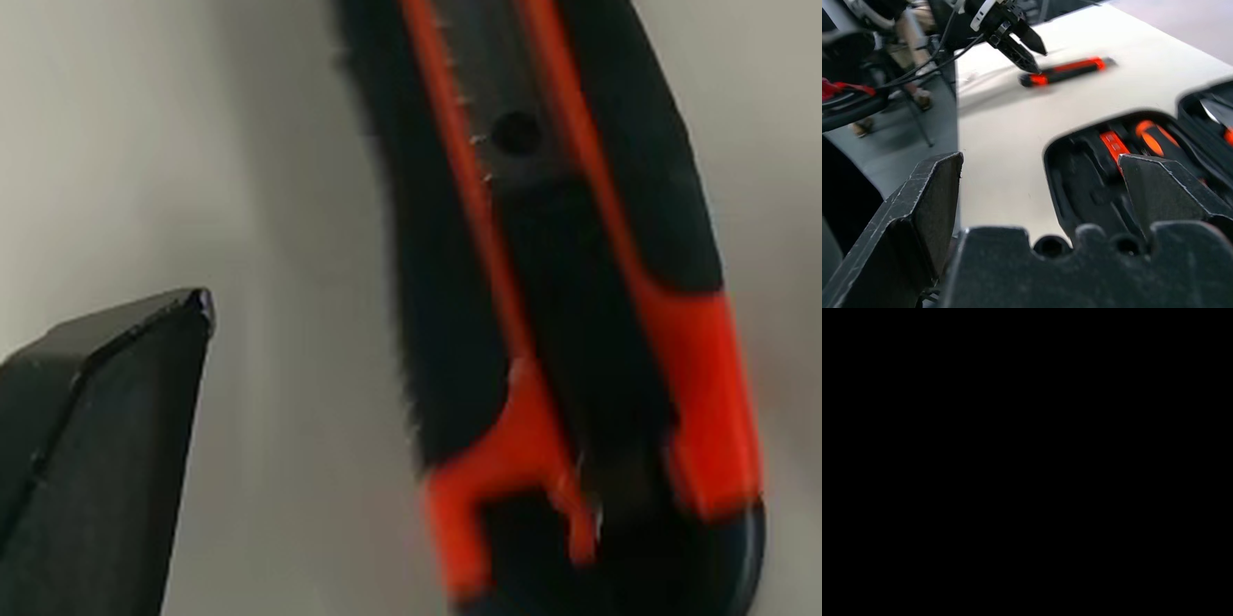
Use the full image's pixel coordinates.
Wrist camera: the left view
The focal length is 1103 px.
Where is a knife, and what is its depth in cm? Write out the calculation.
Location: (520, 215)
Opposite edges: (387, 175), (677, 114)
Size in pixels = sqrt((677 - 387)^2 + (175 - 114)^2) = 296 px
True size ≈ 3.2 cm
Depth = focal length * true size / size in pixels = 1103 * 3.2 / 296 = 11.9 cm
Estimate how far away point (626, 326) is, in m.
0.112
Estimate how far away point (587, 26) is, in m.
0.117
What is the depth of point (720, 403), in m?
0.112
